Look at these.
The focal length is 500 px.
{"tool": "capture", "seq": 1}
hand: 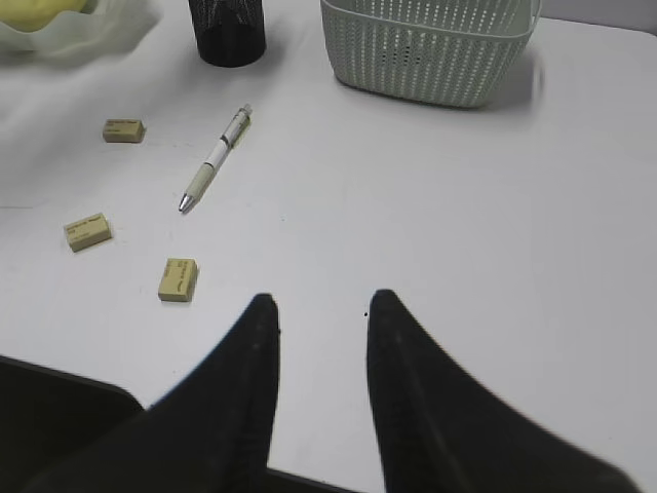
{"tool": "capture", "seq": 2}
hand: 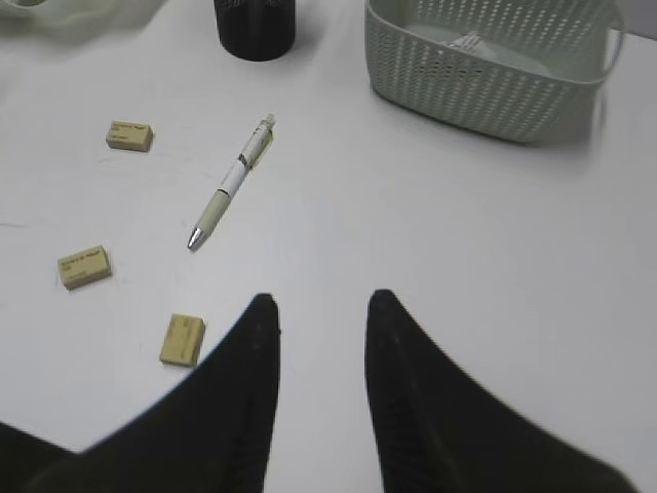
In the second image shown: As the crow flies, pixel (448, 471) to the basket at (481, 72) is 37 cm.
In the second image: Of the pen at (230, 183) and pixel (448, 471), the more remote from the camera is the pen at (230, 183).
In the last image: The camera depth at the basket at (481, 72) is 38 cm.
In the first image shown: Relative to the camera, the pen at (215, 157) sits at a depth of 45 cm.
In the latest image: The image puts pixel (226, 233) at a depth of 38 cm.
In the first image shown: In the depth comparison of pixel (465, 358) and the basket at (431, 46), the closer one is pixel (465, 358).
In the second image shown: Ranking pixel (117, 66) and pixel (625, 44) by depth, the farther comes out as pixel (625, 44).
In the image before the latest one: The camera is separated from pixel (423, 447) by 7 cm.
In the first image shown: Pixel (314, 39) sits 57 cm from the camera.
